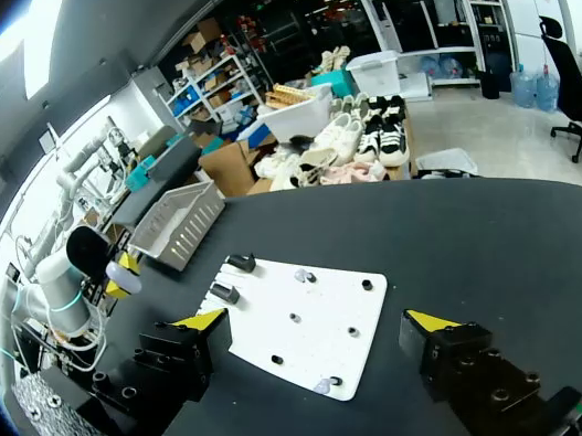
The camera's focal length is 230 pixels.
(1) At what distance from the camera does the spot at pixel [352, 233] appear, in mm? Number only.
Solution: 344
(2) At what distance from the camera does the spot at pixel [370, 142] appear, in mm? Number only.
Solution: 830
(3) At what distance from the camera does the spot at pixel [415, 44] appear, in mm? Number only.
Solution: 1849
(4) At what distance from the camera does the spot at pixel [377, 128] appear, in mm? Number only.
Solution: 845
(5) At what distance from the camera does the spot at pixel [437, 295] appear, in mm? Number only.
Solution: 217
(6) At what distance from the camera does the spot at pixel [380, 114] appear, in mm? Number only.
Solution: 976
